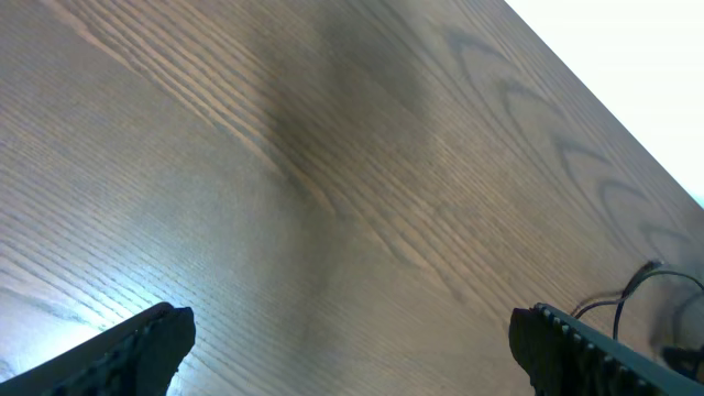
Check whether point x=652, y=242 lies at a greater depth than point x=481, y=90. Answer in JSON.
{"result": true}
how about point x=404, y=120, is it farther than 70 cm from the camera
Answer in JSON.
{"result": false}
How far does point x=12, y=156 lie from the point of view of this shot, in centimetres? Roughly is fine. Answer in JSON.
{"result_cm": 27}
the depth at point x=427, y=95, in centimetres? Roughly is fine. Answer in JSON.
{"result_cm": 40}
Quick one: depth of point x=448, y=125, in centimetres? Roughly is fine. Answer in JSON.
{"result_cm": 41}
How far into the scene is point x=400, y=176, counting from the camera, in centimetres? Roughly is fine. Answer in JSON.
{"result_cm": 38}
